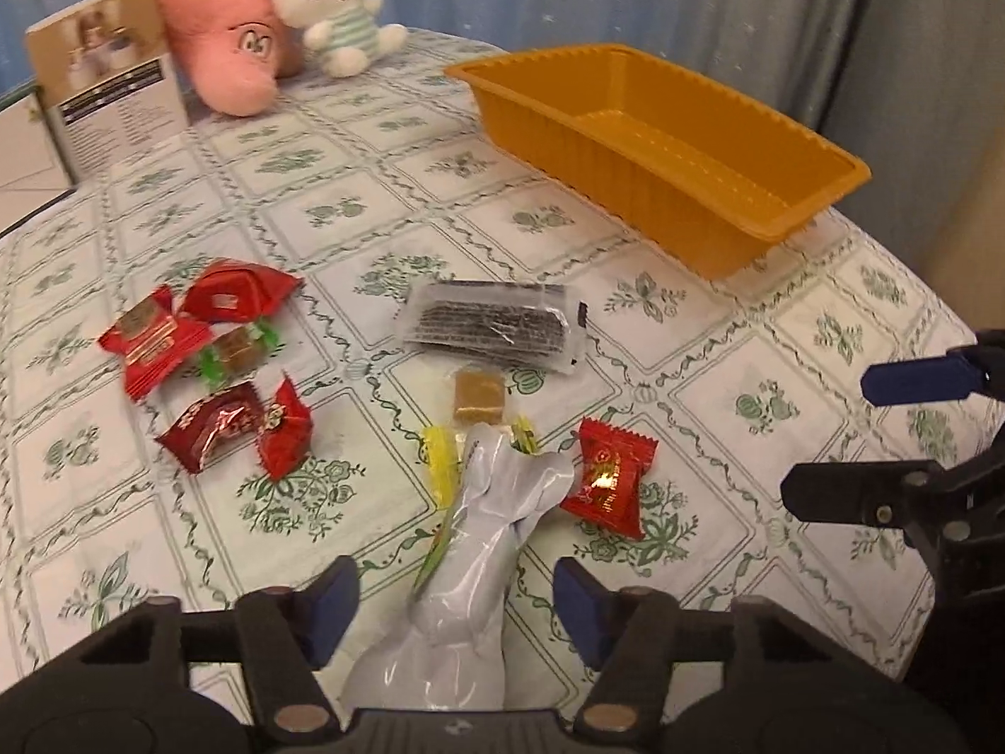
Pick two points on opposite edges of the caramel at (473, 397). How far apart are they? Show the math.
Real size ≈ 2.2 cm
Edge pixels: (453, 396), (506, 399)
Apparent size = √((506 - 453)² + (399 - 396)²) = 53 px
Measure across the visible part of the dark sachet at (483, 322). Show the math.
Real size ≈ 8.5 cm
Edge pixels: (399, 316), (585, 331)
Apparent size = √((585 - 399)² + (331 - 316)²) = 187 px
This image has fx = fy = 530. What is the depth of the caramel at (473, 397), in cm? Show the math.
Distance = focal length · real size / apparent size = 530 · 2.2 / 53 = 22.0 cm
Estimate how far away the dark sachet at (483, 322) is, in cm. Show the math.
Distance = focal length · real size / apparent size = 530 · 8.5 / 187 = 24.1 cm
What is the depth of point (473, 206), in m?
0.313
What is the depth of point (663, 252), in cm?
29.0
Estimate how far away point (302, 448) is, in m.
0.208
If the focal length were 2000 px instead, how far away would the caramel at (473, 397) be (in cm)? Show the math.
Distance = focal length · real size / apparent size = 2000 · 2.2 / 53 = 83.0 cm
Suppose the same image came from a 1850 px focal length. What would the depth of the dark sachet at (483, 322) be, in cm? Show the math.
Distance = focal length · real size / apparent size = 1850 · 8.5 / 187 = 84.1 cm
